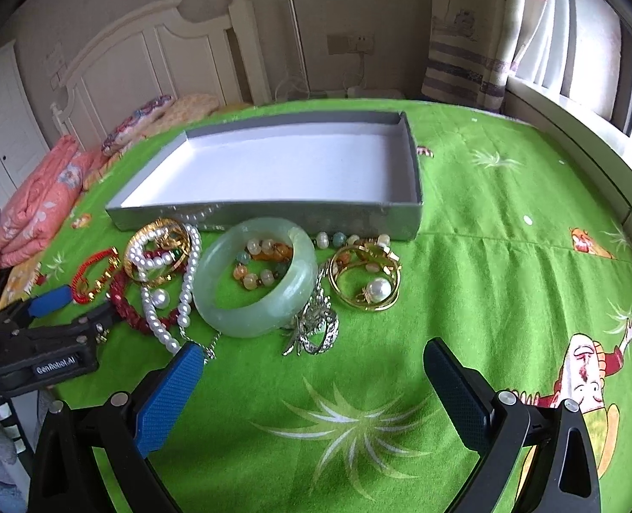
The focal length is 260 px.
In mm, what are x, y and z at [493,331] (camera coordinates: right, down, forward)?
(101, 41, 121)

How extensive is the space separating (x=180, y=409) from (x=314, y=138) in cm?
28.8

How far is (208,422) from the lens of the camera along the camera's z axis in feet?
0.36

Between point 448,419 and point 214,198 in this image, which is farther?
point 214,198

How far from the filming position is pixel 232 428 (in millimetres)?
108

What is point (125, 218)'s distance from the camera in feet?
0.71

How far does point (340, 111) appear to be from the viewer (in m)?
0.27

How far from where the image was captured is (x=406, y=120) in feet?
0.76

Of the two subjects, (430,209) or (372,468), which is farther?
(430,209)

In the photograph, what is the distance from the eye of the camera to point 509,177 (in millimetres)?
211

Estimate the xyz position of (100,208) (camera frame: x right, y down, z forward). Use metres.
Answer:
(-0.319, -0.076, 0.291)

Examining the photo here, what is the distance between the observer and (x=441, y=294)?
0.14 m

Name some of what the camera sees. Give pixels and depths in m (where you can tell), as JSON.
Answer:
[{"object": "pearl", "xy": [378, 290], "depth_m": 0.141}, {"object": "jade bangle", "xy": [257, 282]}]

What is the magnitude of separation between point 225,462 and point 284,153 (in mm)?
276

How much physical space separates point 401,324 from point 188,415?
0.426 feet

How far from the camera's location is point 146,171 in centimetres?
26.2

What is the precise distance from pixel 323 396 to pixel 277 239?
9.5cm

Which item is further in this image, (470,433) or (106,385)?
(106,385)
